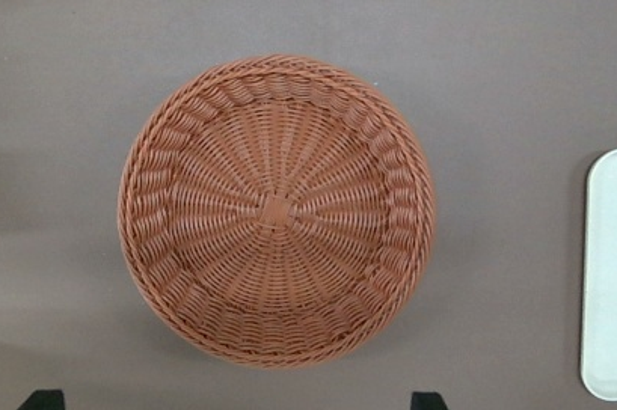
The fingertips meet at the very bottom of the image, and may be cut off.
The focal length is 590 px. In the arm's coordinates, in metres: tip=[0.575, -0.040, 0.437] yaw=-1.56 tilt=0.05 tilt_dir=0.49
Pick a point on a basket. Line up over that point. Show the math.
Basket: pixel (275, 210)
Where the gripper would land: (282, 215)
Offset right in the picture ≈ -0.007 m
Offset up in the picture ≈ 0.005 m
Picture right, in the arm's axes = (cos(yaw), sin(yaw)) = (cos(-1.56), sin(-1.56)) = (0.011, -1.000)
Picture up, in the arm's axes = (-sin(yaw), cos(yaw)) = (1.000, 0.011)
Move = offset right · picture right + offset up · picture up = -0.007 · (0.011, -1.000) + 0.005 · (1.000, 0.011) = (0.005, 0.007) m
Target = tip + move = (0.575, -0.040) + (0.005, 0.007) = (0.580, -0.033) m
Distance to move = √(0.005² + 0.007²) = 0.009 m
Lined up to begin with (within 0.02 m)? 0.009 < 0.02, so yes
